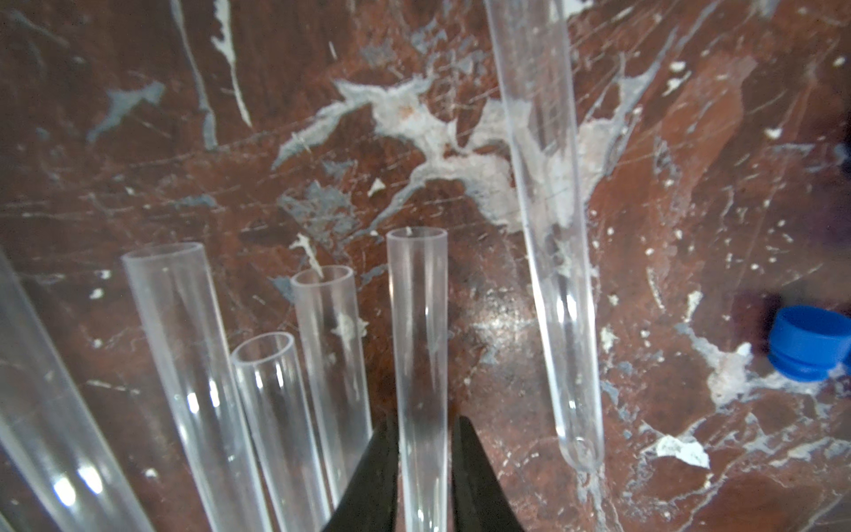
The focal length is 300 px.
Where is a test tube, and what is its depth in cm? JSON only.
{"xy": [323, 291], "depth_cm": 8.2}
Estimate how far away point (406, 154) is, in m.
0.076
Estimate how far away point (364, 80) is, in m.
0.071
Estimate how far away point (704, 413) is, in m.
0.109
